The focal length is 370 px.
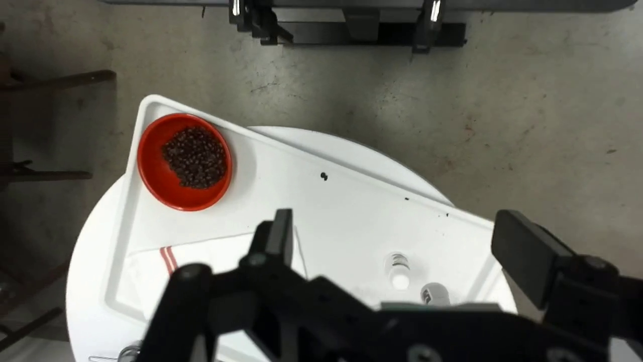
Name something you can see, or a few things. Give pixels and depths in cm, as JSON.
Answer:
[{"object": "red bowl", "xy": [156, 168], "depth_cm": 65.0}]

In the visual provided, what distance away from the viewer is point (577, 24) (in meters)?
1.171

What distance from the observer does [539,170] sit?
1.297 m

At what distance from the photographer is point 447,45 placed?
1.185m

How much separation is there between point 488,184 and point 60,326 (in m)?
2.010

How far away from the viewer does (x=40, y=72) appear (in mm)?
1488

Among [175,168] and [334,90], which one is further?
[334,90]

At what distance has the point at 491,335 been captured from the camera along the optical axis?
88mm

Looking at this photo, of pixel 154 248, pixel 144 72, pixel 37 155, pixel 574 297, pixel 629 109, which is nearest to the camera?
pixel 574 297

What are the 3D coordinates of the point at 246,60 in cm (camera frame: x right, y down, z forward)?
(-27.4, -44.8, 135.6)

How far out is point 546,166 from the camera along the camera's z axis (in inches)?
50.84

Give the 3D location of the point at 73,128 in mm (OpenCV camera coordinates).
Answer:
(-1027, -222, 1530)

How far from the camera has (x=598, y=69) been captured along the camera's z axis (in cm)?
119.3

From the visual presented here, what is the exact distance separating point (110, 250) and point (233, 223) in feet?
0.833

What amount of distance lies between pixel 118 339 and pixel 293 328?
866 millimetres

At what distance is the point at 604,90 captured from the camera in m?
1.206

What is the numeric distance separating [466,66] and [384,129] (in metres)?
0.344

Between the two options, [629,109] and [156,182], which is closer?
[156,182]
